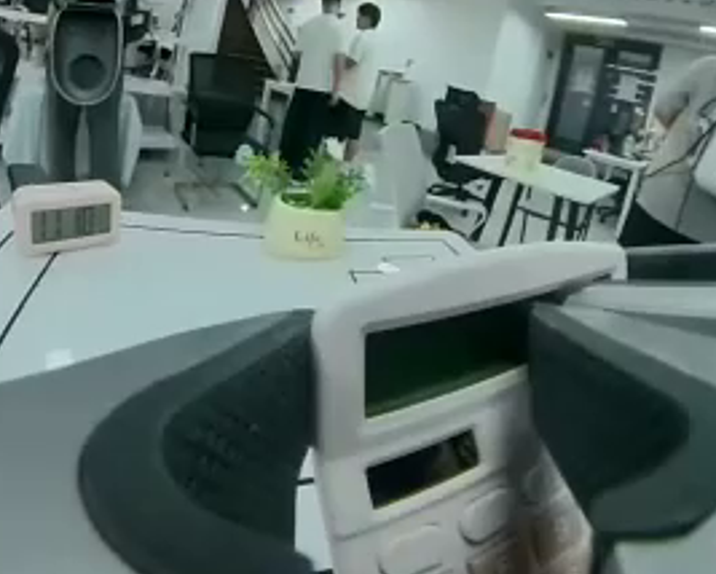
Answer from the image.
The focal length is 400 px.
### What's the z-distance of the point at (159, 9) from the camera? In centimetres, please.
278.3 centimetres

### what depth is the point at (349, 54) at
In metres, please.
2.971 metres

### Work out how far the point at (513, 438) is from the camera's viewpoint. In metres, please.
0.102 metres

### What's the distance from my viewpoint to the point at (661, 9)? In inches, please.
128.4 inches

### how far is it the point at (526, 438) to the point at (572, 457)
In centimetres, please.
1.7 centimetres

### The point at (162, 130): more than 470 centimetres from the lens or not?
nope

